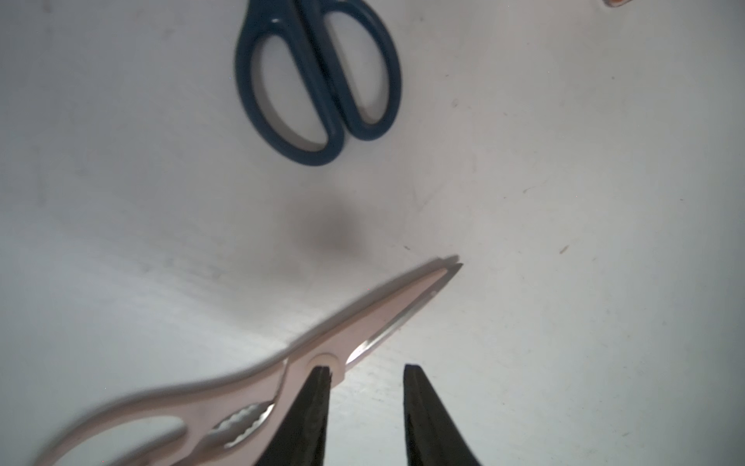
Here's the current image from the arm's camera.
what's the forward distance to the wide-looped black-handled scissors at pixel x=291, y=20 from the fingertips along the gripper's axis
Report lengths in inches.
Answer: 2.3
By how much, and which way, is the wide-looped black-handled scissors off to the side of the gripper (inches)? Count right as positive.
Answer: -1.2
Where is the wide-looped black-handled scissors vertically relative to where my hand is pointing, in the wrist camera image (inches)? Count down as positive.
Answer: -4.3
